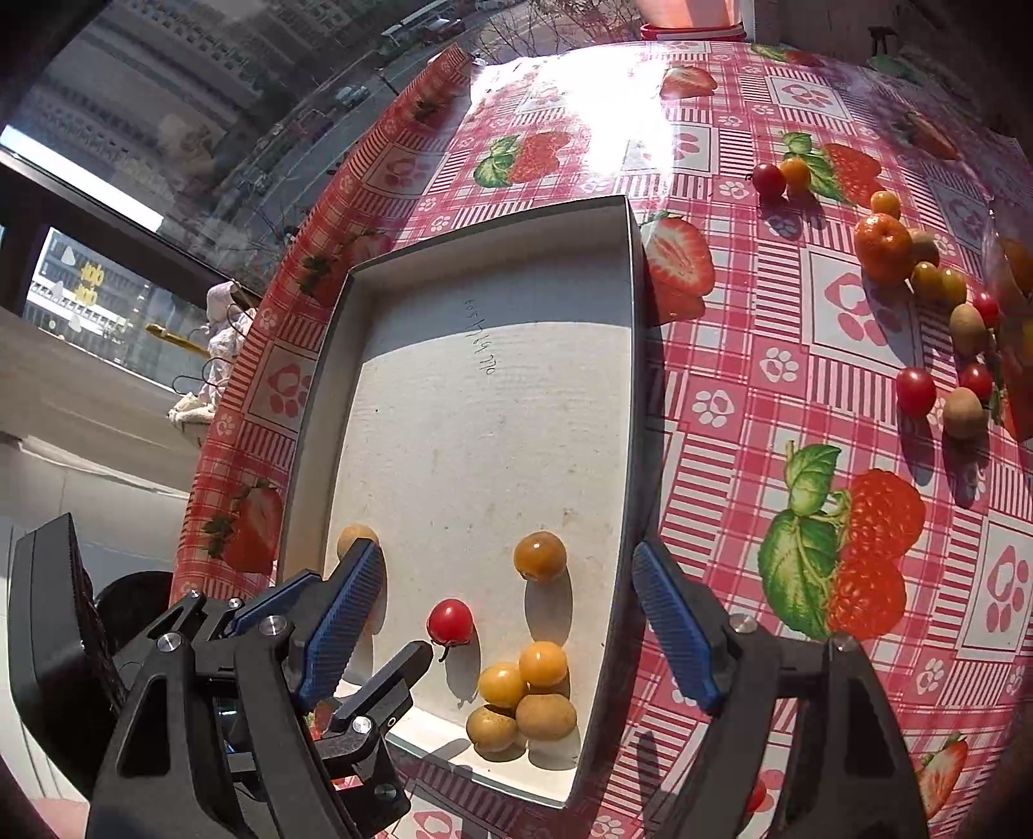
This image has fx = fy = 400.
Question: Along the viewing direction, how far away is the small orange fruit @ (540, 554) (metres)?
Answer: 0.158 m

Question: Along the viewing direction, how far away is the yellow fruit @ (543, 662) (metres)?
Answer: 0.149 m

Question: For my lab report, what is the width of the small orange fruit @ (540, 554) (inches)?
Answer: 0.9 in

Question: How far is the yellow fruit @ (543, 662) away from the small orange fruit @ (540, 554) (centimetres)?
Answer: 4.8 cm

